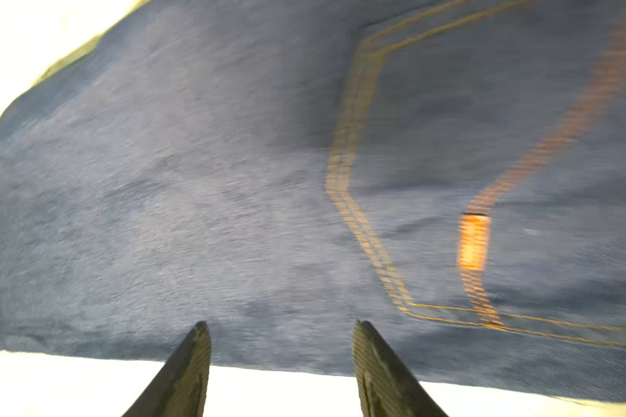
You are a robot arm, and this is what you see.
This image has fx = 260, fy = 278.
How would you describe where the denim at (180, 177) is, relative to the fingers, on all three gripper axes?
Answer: 6.7cm to the left, 1.2cm up and 10.3cm forward
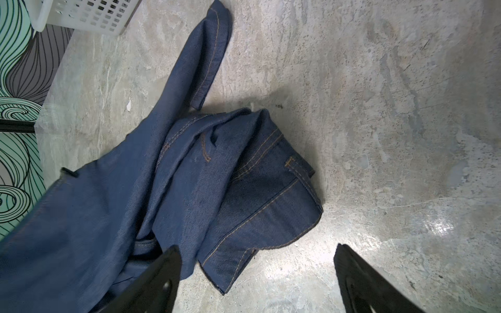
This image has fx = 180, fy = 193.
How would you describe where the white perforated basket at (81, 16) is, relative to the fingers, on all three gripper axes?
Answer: 27.6cm to the left, 14.8cm up and 27.6cm forward
